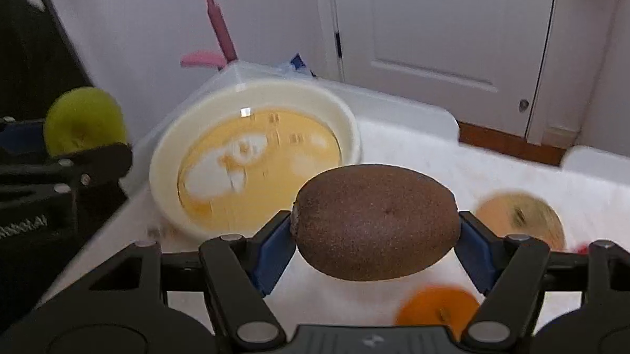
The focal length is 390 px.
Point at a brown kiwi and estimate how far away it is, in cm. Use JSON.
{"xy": [361, 223], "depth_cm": 11.7}
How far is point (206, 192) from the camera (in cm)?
34.1
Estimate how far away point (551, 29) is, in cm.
109.1
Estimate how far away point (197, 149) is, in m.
0.380
